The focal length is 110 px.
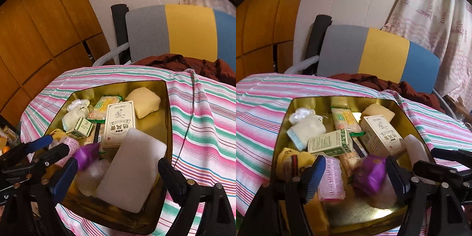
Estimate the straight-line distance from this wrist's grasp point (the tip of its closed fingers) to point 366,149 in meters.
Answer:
0.090

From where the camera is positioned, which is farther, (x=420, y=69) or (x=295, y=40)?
(x=295, y=40)

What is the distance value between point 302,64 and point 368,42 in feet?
1.820

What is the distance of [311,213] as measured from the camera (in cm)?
9.1

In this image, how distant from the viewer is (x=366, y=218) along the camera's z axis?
121 millimetres

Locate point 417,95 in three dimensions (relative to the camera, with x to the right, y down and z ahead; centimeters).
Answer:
(38.2, -14.4, 59.3)

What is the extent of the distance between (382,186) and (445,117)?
1.850ft

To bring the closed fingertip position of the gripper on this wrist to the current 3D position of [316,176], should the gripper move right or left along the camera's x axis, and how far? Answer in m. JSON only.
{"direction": "left", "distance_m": 0.034}

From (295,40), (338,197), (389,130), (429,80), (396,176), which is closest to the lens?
(396,176)

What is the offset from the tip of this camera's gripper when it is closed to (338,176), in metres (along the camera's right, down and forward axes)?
(-0.022, 0.034, 0.008)

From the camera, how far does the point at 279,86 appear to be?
0.364 metres

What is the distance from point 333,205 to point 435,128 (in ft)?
1.428

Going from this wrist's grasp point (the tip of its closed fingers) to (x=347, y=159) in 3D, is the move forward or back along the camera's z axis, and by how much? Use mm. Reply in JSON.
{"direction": "forward", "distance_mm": 47}

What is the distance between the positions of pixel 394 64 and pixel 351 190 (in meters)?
0.956

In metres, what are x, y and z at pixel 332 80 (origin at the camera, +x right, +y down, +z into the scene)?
(-0.090, -0.161, 0.454)

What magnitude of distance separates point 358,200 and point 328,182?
7.0 cm

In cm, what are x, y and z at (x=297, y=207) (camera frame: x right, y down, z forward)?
(-3.3, 5.1, 4.3)

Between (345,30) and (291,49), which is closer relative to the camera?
(345,30)

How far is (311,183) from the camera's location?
70 mm

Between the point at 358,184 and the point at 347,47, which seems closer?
the point at 358,184

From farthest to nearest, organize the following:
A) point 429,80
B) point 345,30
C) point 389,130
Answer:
point 429,80 → point 345,30 → point 389,130

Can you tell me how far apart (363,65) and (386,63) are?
0.197 metres

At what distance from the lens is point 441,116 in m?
0.447

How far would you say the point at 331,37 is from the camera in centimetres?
78.6

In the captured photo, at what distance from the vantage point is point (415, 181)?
0.065 meters

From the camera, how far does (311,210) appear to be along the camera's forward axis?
93mm

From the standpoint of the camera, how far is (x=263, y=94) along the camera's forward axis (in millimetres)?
312
